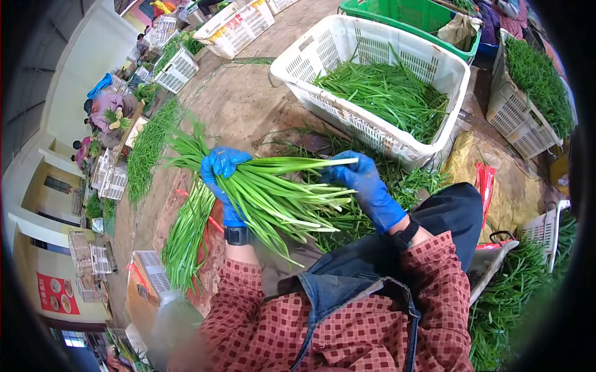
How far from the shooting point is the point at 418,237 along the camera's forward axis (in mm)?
250

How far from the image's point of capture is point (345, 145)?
79.3cm

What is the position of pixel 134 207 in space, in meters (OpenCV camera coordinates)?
(-1.591, 0.323, 1.390)

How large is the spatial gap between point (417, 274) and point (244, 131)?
1067 mm

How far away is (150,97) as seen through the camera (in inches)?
76.13

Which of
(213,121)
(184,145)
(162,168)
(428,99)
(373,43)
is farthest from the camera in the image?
(162,168)

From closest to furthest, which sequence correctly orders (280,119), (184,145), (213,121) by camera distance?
(184,145)
(280,119)
(213,121)

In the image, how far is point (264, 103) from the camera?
1086 mm

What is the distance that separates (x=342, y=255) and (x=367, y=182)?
195 millimetres

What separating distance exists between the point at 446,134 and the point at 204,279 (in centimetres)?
85.6

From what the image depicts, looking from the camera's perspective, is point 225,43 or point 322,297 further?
point 225,43

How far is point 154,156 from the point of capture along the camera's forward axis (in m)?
1.390

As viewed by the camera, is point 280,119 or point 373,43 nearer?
point 373,43

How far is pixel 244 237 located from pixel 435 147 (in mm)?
485

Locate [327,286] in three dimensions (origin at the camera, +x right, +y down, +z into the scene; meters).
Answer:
(0.053, 0.175, 0.259)

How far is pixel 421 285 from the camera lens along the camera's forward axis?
0.226 meters

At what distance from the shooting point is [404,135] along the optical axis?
41.5 centimetres

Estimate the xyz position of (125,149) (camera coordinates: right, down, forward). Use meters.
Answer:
(-2.212, -0.337, 1.761)

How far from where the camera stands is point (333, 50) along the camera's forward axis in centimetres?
81.7

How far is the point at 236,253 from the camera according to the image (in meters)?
0.320

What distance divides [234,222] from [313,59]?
79.4 centimetres

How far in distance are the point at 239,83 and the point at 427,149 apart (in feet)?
4.109
